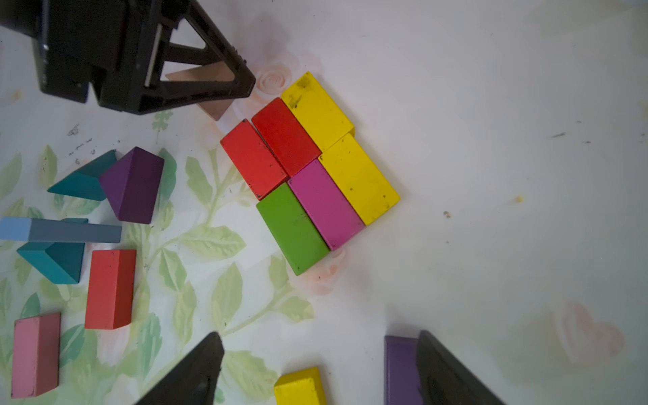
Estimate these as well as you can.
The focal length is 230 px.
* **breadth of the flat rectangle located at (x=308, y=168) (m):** 0.03
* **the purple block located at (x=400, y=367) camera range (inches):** 6
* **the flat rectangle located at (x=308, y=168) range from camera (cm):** 17
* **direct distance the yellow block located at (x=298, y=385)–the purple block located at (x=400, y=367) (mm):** 68
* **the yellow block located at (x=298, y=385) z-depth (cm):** 15
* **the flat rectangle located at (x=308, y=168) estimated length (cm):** 6
